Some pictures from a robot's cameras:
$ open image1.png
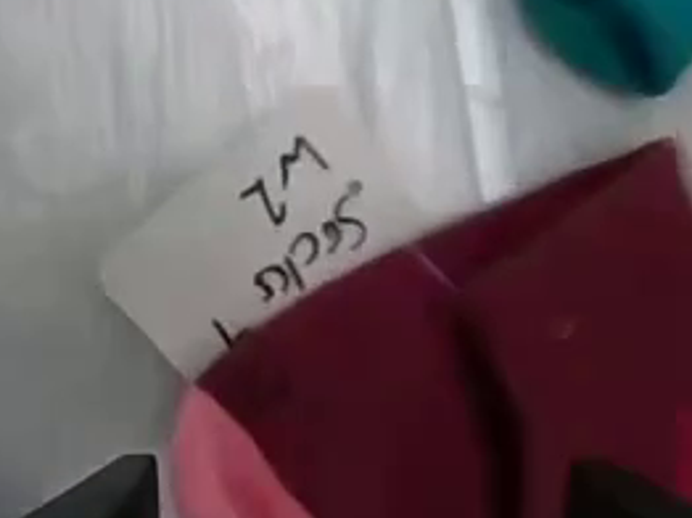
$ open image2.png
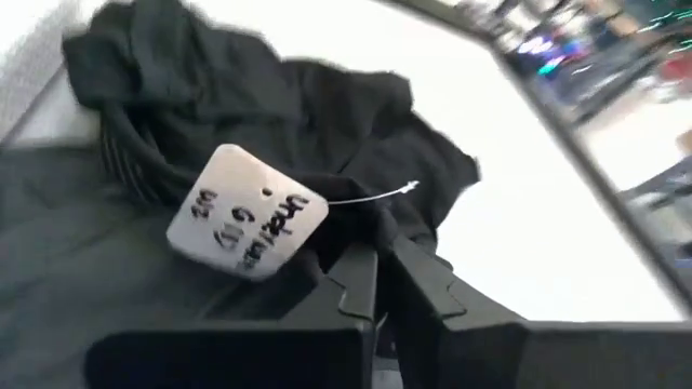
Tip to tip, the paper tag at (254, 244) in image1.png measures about 5.1 centimeters.
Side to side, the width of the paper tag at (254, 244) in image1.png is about 2.6 centimeters.
